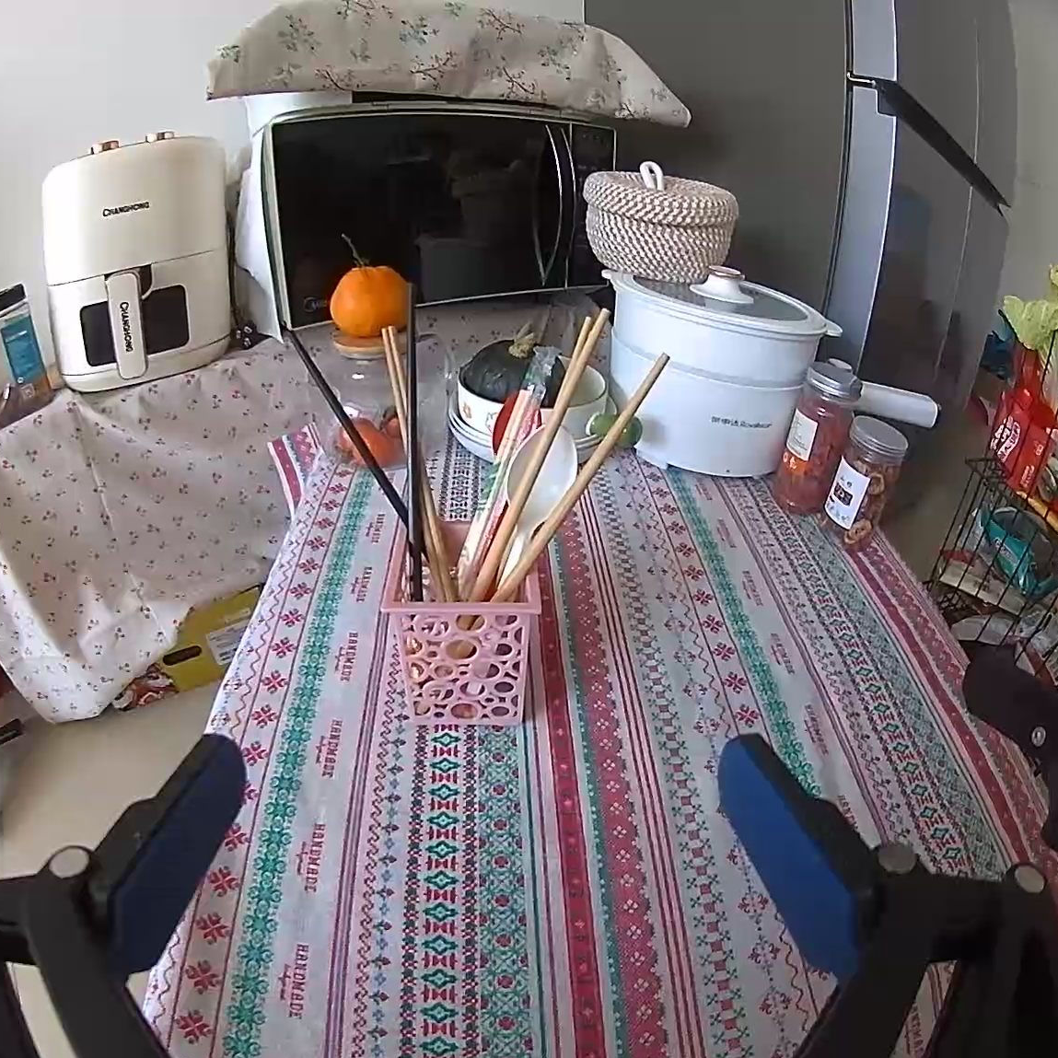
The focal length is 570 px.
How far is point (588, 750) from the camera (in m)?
0.314
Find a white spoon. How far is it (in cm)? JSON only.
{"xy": [557, 469], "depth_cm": 28.5}
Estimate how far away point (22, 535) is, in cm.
50.9
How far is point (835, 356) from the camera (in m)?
0.599
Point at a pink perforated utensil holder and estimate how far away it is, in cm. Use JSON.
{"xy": [461, 656], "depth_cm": 29.3}
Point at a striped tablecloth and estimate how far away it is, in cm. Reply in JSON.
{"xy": [644, 701], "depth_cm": 34.1}
